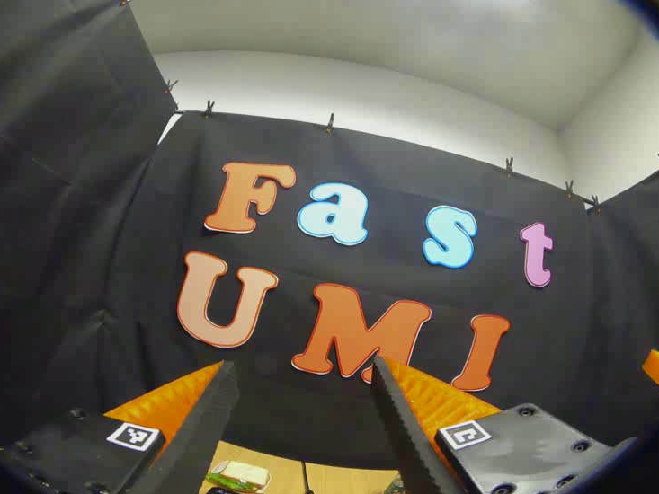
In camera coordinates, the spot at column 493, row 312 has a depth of 77 centimetres.
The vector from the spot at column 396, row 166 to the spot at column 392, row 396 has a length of 95 centimetres.
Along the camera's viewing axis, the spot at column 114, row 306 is 69 centimetres out.
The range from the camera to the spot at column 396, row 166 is 95 centimetres.
